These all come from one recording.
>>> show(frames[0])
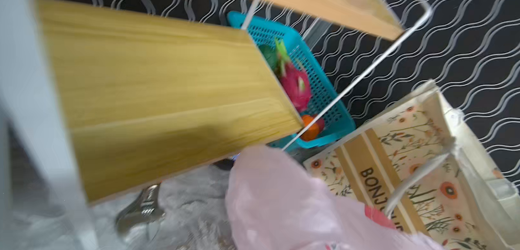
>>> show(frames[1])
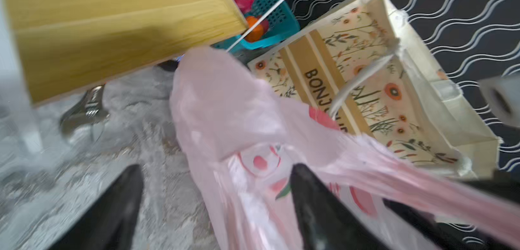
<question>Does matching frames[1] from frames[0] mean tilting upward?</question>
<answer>no</answer>
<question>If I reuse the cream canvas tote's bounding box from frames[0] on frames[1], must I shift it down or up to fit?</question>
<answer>up</answer>
